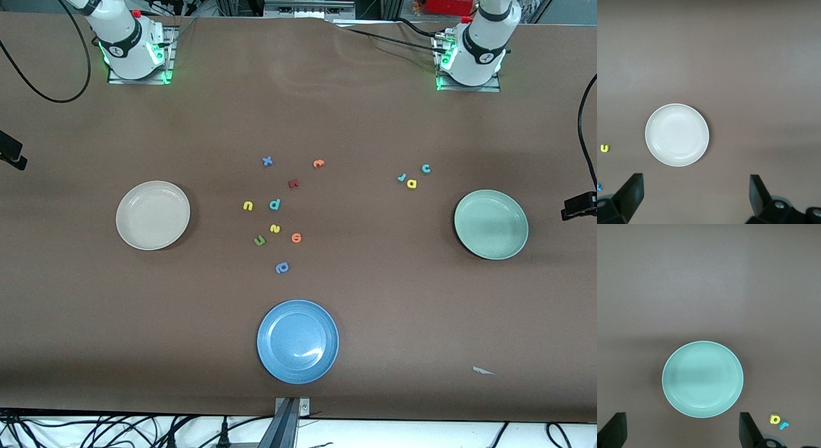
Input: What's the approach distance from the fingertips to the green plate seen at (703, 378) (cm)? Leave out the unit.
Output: 31.7
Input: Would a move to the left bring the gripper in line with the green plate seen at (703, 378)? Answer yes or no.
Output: no
